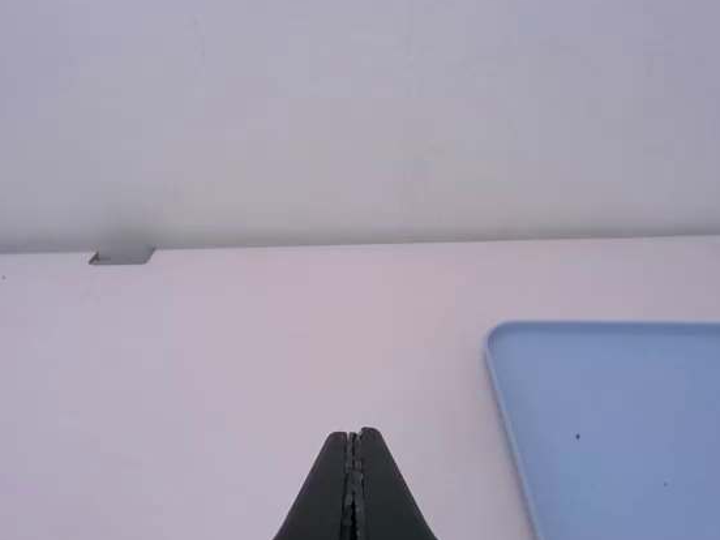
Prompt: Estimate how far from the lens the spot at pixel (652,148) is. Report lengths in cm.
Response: 55.6 cm

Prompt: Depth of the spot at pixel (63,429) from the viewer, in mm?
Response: 348 mm

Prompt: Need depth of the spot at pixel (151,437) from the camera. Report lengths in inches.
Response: 13.6 in

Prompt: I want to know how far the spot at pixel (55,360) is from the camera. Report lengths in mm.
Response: 411 mm

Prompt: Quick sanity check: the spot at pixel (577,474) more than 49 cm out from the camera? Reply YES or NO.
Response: NO

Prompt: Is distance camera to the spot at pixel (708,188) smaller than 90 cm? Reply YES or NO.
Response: YES

